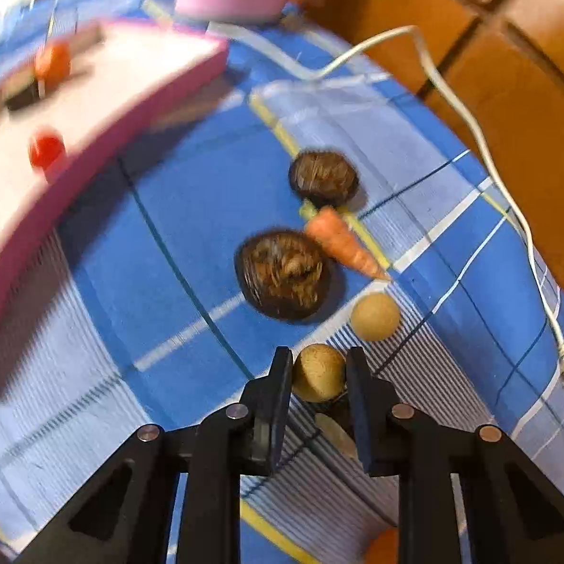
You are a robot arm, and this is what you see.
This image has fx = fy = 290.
Operator: I'm about to grab the small carrot. How wide is it in centimetres?
Robot: around 1.8 cm
Operator: How long would a straight line from the tan round fruit at x=318, y=372 to the small carrot at x=344, y=242 be in centimetres?
Robot: around 7.4 cm
Operator: Pick the nearer of the tan round fruit and the small carrot.
Robot: the tan round fruit
